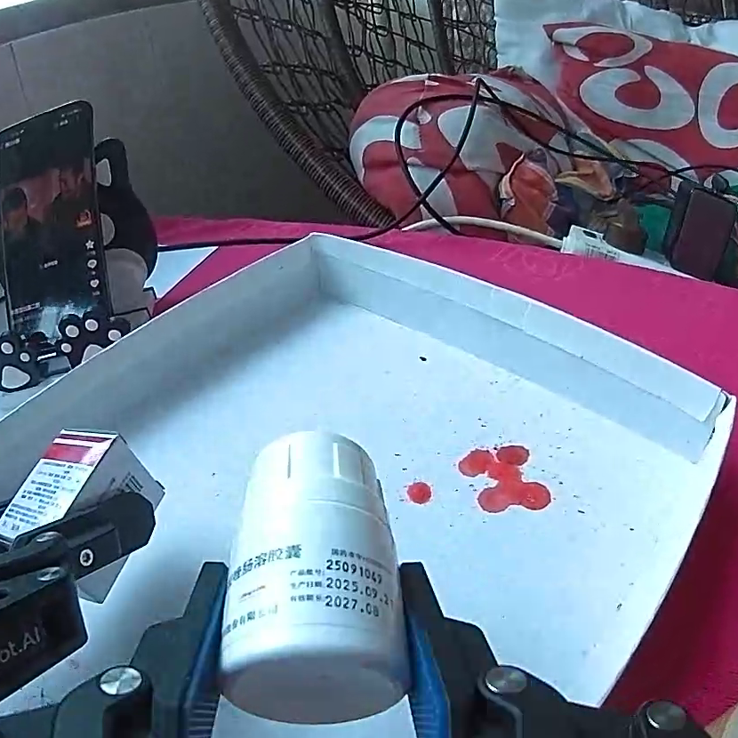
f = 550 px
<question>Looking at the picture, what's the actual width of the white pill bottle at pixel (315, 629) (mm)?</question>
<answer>Looks like 32 mm.</answer>
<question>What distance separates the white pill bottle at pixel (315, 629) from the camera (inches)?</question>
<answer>Looks like 3.4 in.</answer>
